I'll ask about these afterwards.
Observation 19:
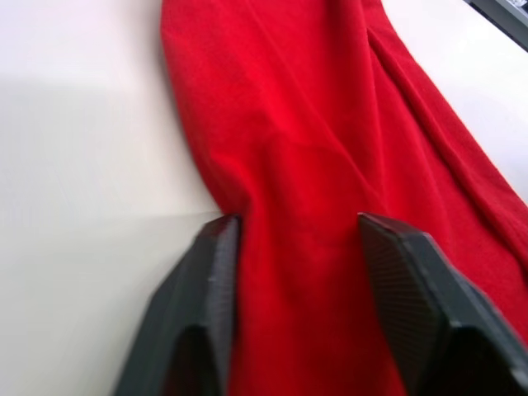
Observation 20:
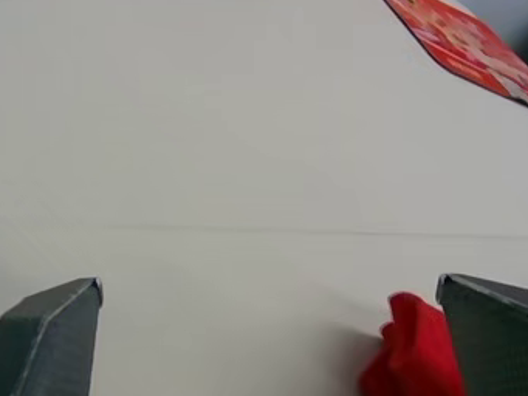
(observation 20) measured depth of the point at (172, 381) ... 5.7 inches
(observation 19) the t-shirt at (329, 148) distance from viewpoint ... 4.5 inches
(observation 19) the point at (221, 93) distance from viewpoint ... 4.3 inches
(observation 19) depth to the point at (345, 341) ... 3.1 inches
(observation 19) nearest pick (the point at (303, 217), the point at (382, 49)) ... the point at (303, 217)
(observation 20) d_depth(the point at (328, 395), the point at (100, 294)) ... 2.8 inches
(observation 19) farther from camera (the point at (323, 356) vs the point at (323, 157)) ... the point at (323, 157)
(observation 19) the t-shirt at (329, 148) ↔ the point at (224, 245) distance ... 2.4 inches
